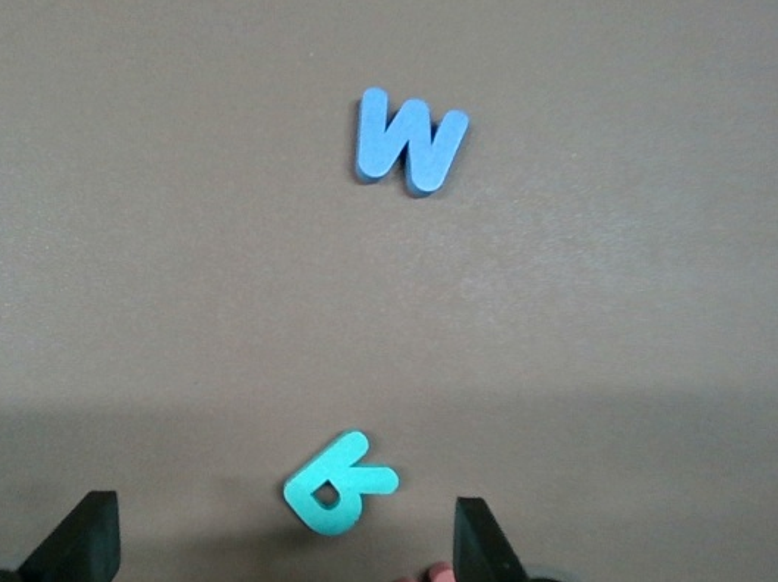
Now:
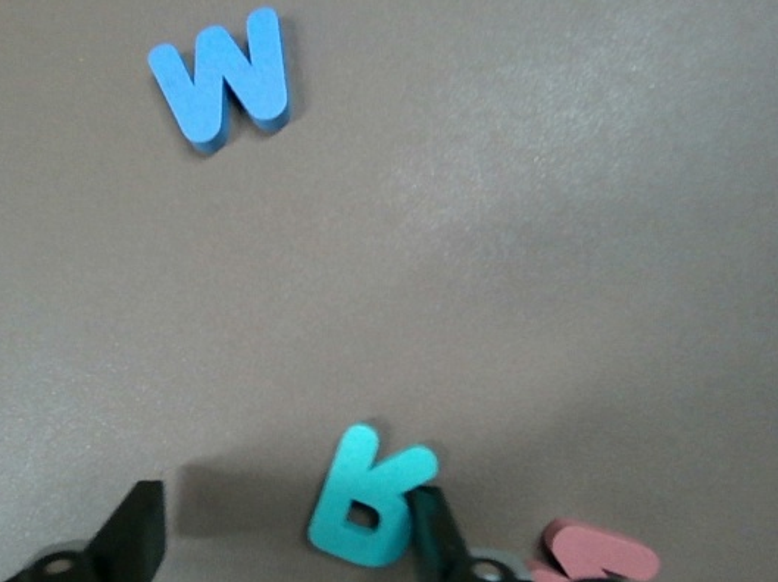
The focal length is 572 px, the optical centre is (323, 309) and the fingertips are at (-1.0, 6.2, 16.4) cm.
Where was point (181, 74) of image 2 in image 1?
[381, 118]
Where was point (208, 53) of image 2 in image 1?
[407, 116]
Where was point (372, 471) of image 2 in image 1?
[352, 467]
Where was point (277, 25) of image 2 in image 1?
[464, 130]
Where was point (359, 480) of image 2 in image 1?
[340, 469]
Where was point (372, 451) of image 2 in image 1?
[360, 454]
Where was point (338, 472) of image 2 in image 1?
[331, 457]
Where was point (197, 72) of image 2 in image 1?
[392, 125]
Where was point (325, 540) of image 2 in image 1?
[294, 499]
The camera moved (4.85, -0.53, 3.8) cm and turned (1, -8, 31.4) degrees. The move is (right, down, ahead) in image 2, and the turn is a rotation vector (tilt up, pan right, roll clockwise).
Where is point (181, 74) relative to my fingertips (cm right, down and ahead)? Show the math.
Same point in image 1: (381, 118)
Lens distortion: small
Corrected for the turn = (381, 118) rotated by (-1, 8, -31.4) degrees = (351, 103)
Disparity in x = 351 − 181 = 170 px
Pixels from centre = 351 − 323 = 28 px
Depth = (focal length × move right − pixels from centre × move ahead) ÷ disparity = (572 × 4.85 − 28 × 3.8) ÷ 170 = (2774.2 − 106.4) ÷ 170 = 2667.8 ÷ 170 = 15.7 cm
Right of the camera = (x − centre x) × depth ÷ focal length = (181 − 323) × 15.7 ÷ 572 = -3.9 cm
Down from the camera = (y − centre y) × depth ÷ focal length = (74 − 309) × 15.7 ÷ 572 = -6.5 cm
Offset = (right, down, depth) − fingertips = (-3.9, -6.5, 15.7) − (-1.0, 6.2, 16.4) = (-2.9, -12.7, -0.7) cm
Between the fingers? no
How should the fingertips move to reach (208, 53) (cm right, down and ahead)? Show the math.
Same point in image 1: (407, 116)
Lens distortion: small
Corrected for the turn = (407, 116) rotated by (-1, 8, -31.4) degrees = (373, 86)
Disparity in x = 373 − 208 = 165 px
Pixels from centre = 373 − 323 = 50 px
Depth = (focal length × move right − pixels from centre × move ahead) ÷ disparity = (572 × 4.85 − 50 × 3.8) ÷ 165 = (2774.2 − 190) ÷ 165 = 2584.2 ÷ 165 = 15.7 cm
Right of the camera = (x − centre x) × depth ÷ focal length = (208 − 323) × 15.7 ÷ 572 = -3.2 cm
Down from the camera = (y − centre y) × depth ÷ focal length = (53 − 309) × 15.7 ÷ 572 = -7.0 cm
Offset = (right, down, depth) − fingertips = (-3.2, -7.0, 15.7) − (-1.0, 6.2, 16.4) = (-2.2, -13.2, -0.7) cm
Between the fingers? no
